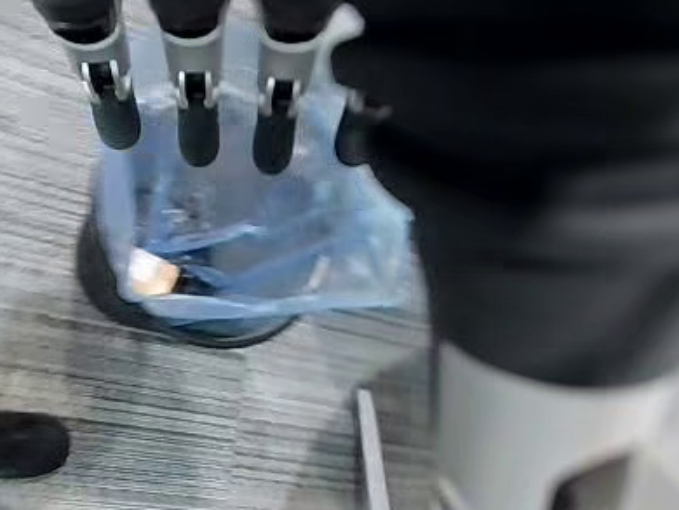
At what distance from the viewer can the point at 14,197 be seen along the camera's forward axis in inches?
21.47

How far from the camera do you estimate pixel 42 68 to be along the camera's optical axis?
0.568m

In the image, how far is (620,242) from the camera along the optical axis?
62mm

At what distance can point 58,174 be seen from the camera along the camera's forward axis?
1.862ft

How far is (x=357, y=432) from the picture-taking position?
0.717 meters

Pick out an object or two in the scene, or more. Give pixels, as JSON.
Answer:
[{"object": "bluish clear bag", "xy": [291, 263]}]

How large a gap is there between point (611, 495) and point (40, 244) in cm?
58.7

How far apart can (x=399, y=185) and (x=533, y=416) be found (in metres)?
0.040

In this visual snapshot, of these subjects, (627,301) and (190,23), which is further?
(190,23)

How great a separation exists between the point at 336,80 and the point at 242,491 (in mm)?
651

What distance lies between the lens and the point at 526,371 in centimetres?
7.5

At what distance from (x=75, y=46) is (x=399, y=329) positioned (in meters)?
0.671

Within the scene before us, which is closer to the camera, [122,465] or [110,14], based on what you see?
[110,14]

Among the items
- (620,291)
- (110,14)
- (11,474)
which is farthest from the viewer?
(11,474)

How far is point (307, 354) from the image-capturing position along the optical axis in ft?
2.274

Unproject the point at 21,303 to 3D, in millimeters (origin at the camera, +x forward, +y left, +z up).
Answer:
(541, 331, -51)

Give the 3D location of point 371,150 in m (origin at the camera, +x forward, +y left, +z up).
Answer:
(0.067, -0.004, 0.013)

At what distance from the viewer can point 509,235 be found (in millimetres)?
61
